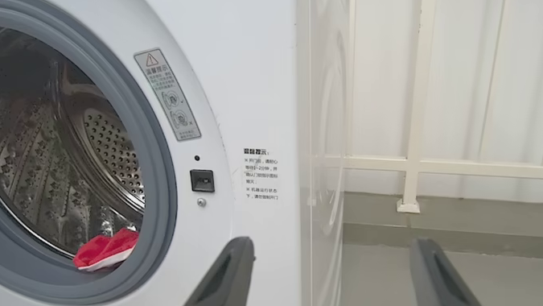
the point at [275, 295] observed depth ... 38.2 cm
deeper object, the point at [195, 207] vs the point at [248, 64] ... the point at [195, 207]
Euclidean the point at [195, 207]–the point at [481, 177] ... 121.1 cm
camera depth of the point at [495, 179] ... 129.7 cm
